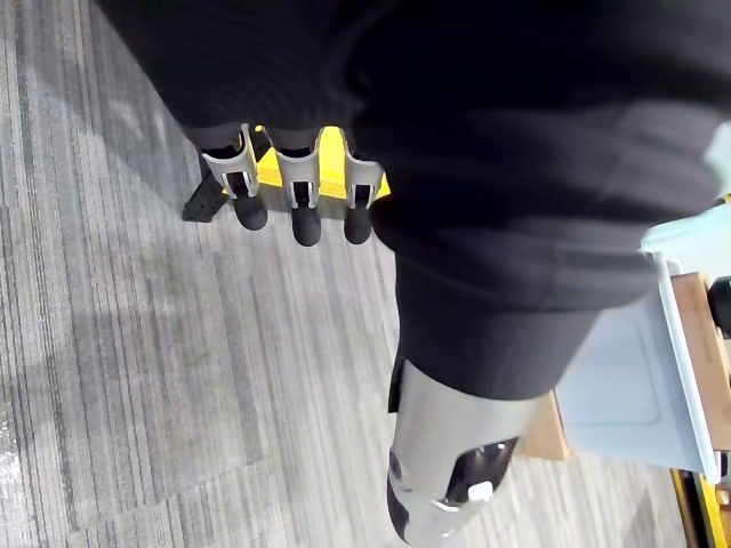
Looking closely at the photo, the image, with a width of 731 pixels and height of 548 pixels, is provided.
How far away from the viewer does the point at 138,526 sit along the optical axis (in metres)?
0.465

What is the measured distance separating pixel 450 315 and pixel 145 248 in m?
0.614

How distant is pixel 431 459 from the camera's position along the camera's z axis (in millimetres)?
84

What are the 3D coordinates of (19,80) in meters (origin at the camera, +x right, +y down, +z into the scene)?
(-0.511, -0.299, 0.487)

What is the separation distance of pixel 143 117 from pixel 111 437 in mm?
512

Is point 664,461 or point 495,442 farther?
point 664,461

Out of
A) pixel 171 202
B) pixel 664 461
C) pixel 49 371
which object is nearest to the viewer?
pixel 49 371

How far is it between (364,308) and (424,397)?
75.3cm

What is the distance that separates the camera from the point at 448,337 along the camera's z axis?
66 mm

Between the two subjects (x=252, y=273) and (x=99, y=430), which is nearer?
(x=99, y=430)

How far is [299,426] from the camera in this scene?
2.131 feet

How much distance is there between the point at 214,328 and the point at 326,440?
0.306 metres

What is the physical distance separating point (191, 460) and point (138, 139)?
52.6 centimetres

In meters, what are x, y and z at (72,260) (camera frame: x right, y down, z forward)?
(-0.420, -0.036, 0.482)

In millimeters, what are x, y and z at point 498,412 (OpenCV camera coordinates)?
(26, 26, 72)

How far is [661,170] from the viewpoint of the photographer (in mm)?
45

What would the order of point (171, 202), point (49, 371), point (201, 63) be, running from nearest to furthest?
point (201, 63)
point (49, 371)
point (171, 202)

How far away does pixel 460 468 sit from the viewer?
0.082 m

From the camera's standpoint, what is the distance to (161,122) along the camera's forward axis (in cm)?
60.8

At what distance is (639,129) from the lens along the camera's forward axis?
0.139ft

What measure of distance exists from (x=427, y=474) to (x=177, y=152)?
0.703m

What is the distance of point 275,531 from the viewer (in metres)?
0.577
